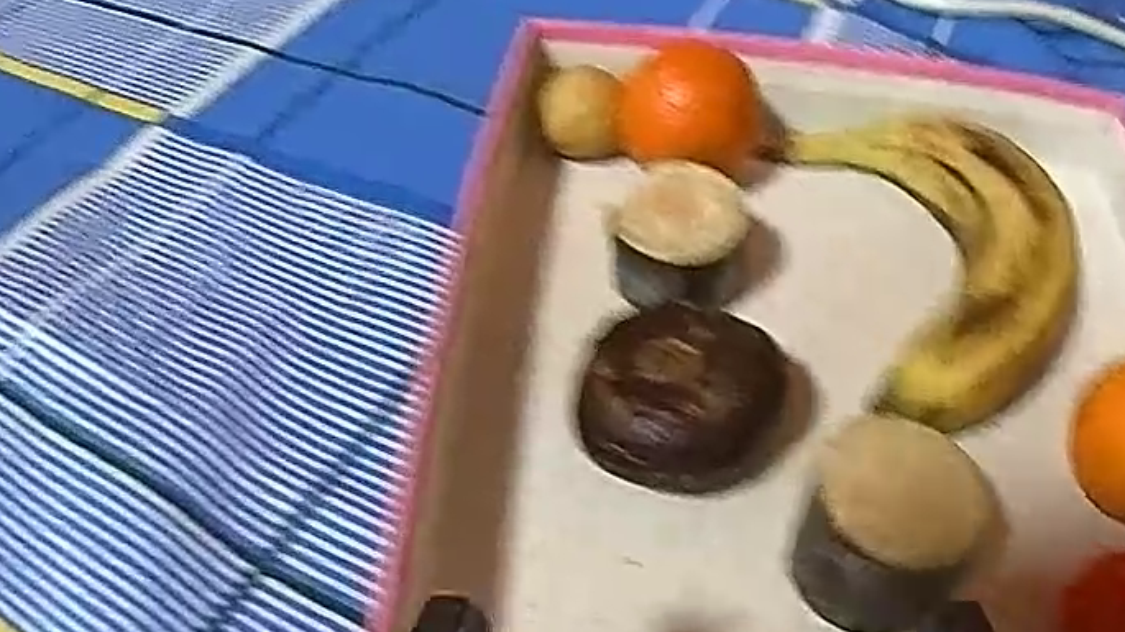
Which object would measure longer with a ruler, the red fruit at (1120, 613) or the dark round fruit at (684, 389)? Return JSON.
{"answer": "dark round fruit"}
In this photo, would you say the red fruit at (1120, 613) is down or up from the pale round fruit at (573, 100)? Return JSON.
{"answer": "down"}
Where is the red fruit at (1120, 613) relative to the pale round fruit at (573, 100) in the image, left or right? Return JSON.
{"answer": "right"}
